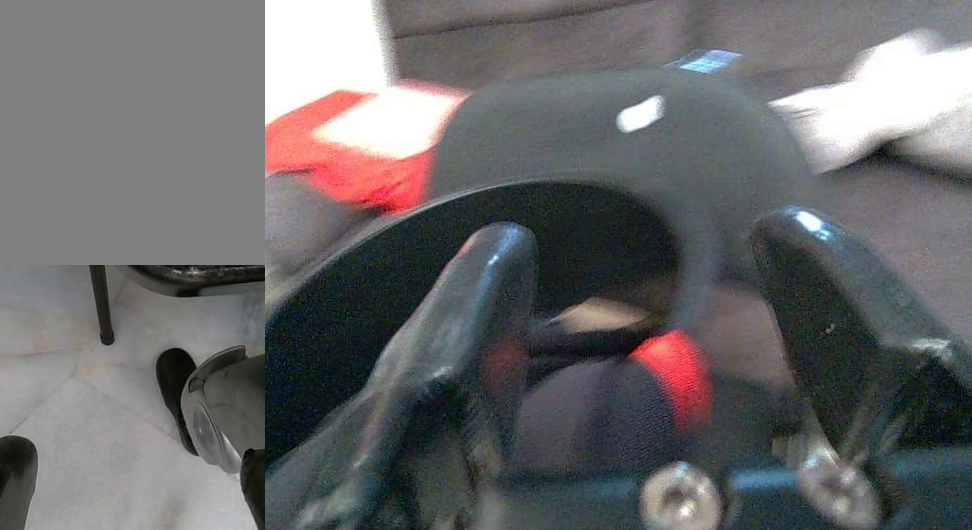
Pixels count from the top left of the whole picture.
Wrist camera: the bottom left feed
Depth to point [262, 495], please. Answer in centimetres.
About 9.3 centimetres.
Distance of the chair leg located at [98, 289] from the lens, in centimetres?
About 48.8 centimetres.
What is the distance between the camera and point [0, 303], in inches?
About 24.2 inches.
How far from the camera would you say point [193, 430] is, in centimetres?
About 41.0 centimetres.
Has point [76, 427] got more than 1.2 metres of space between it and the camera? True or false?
False.
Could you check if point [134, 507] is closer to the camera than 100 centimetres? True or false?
True.
